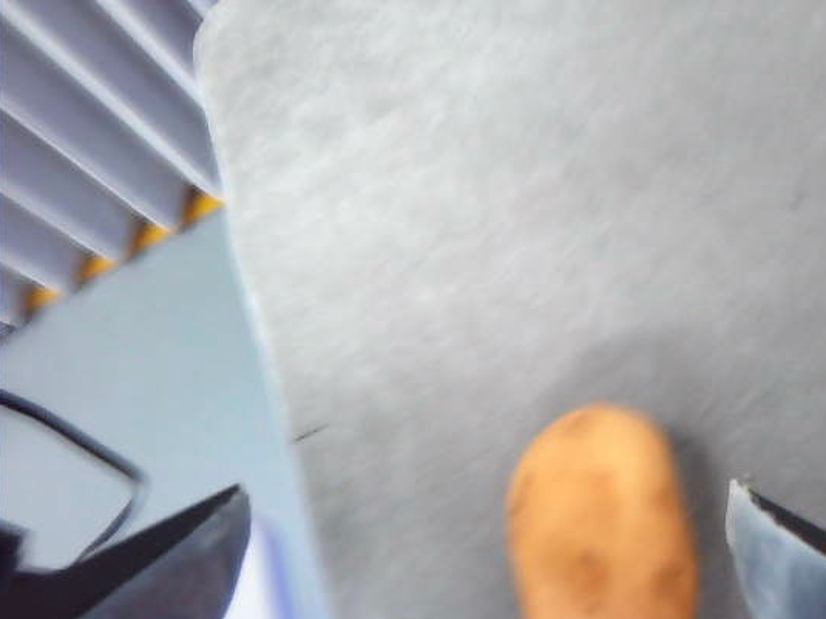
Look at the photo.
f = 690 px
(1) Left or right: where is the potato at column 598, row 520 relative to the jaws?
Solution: Going by the photo, right.
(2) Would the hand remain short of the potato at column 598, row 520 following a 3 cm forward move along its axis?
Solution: Yes
